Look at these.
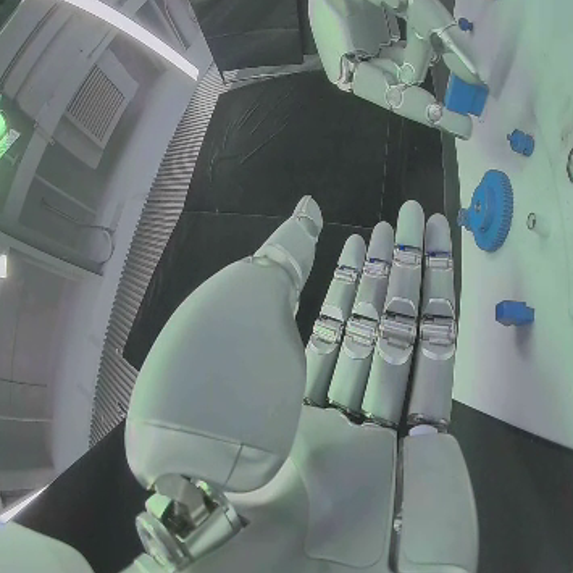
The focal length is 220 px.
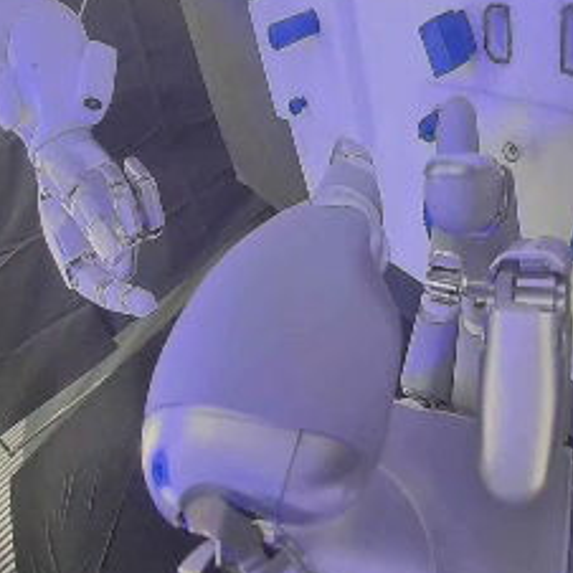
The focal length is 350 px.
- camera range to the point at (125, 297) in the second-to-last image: 123 cm
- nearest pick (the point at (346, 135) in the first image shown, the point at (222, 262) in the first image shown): the point at (346, 135) in the first image shown
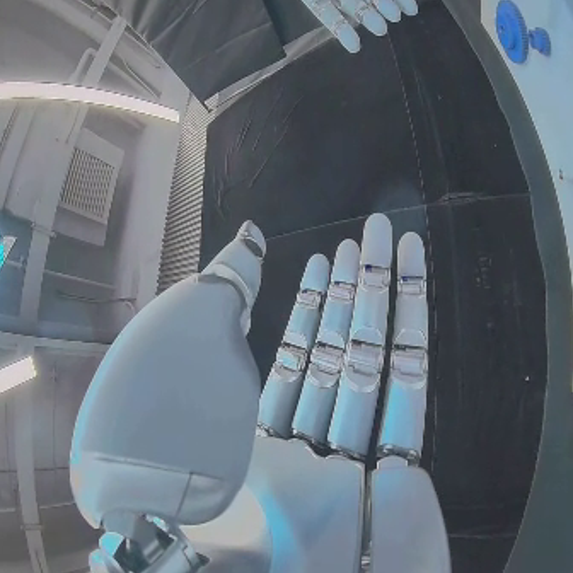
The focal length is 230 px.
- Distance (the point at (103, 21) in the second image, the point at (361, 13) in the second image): 100 cm
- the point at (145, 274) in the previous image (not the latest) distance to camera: 128 cm
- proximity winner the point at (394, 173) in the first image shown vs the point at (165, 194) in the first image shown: the point at (394, 173) in the first image shown
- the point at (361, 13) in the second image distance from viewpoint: 19 cm
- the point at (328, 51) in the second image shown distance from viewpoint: 23 cm
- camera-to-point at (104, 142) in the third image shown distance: 156 cm
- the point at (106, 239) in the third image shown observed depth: 160 cm
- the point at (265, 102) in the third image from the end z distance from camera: 103 cm
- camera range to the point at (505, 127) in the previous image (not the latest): 14 cm
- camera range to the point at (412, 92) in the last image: 61 cm
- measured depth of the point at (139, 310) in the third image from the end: 104 cm
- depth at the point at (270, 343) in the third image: 84 cm
